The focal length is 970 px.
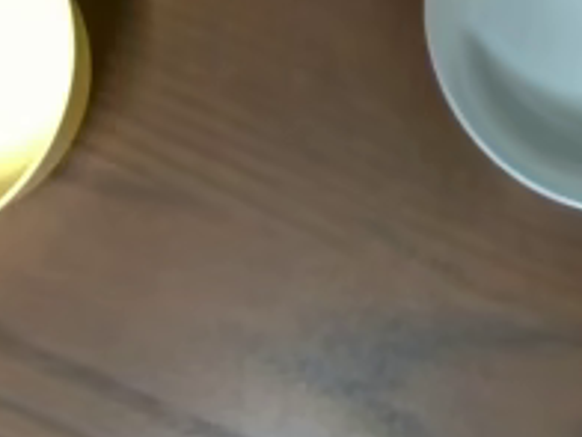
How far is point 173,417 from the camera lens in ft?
1.08

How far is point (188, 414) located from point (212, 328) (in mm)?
29

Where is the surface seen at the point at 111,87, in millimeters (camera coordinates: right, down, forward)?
(-56, -42, 334)

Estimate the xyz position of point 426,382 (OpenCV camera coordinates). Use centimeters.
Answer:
(4.5, 5.4, 31.6)

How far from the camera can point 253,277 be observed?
326 mm

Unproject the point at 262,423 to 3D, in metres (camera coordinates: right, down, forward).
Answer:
(-0.008, 0.067, 0.325)

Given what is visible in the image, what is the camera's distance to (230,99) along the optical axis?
1.076 ft

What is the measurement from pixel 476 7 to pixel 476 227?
72 millimetres

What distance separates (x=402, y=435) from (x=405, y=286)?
0.05 m

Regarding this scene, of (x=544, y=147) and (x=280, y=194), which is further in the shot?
(x=280, y=194)

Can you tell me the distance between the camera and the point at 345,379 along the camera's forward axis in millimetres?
321

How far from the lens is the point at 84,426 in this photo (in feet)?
1.10

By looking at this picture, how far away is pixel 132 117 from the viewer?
1.092 ft

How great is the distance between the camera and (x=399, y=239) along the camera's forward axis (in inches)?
12.53

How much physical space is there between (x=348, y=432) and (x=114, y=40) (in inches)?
5.88

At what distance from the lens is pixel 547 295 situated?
0.31m

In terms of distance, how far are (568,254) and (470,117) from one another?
6.0 centimetres

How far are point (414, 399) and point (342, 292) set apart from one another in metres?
0.04

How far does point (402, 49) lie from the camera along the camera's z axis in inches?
12.56
